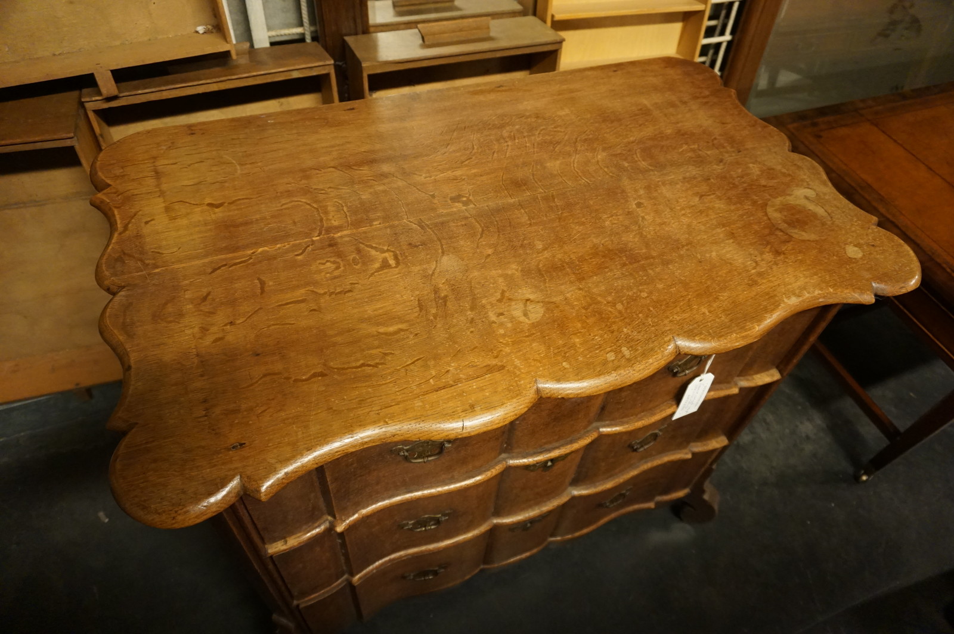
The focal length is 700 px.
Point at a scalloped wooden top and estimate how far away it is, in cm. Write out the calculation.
Position in the image: (443, 264)
Edges: (105, 333), (832, 190)
Apparent span = √((832 - 105)² + (333 - 190)²) = 741 px
Real span ≈ 89.4 cm
Distance = focal length · real span / apparent span = 700 · 89.4 / 741 = 84.5 cm
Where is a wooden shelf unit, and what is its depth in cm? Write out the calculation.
Position in the image: (216, 92)
Edges: (88, 114), (332, 69)
Apparent span = √((332 - 88)² + (114 - 69)²) = 248 px
Real span ≈ 44.4 cm
Distance = focal length · real span / apparent span = 700 · 44.4 / 248 = 125.3 cm
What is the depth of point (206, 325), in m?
0.753
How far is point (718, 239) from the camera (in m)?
0.882
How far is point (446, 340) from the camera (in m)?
0.759
